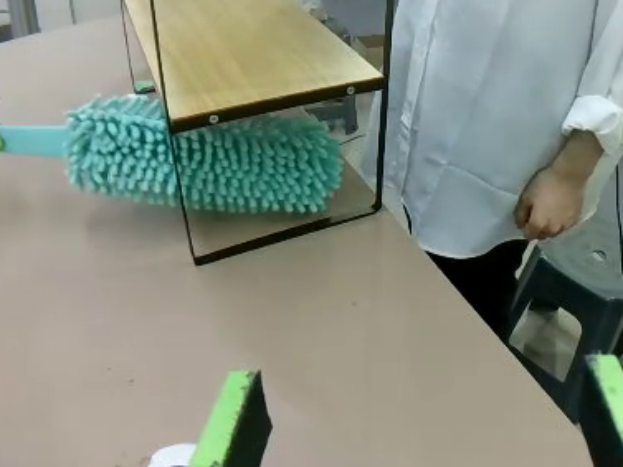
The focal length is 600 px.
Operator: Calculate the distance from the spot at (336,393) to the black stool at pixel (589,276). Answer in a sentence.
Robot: Measured in 3D, the distance from the spot at (336,393) to the black stool at pixel (589,276) is 35.6 inches.
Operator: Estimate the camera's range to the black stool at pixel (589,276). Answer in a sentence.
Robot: The black stool at pixel (589,276) appears at a camera distance of 46.2 inches.
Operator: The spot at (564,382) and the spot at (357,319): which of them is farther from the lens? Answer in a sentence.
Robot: Comparing how far the spot at (564,382) and the spot at (357,319) are from the camera, the farther is the spot at (564,382).
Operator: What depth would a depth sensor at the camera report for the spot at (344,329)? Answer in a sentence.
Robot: The distance from the camera to the spot at (344,329) comes out to 20.6 inches.
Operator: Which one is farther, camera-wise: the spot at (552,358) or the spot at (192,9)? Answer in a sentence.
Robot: When the spot at (552,358) and the spot at (192,9) are compared by camera distance, the farther is the spot at (552,358).
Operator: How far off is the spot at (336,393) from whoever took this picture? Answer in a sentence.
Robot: From the viewpoint of this photo, the spot at (336,393) is 18.6 inches away.
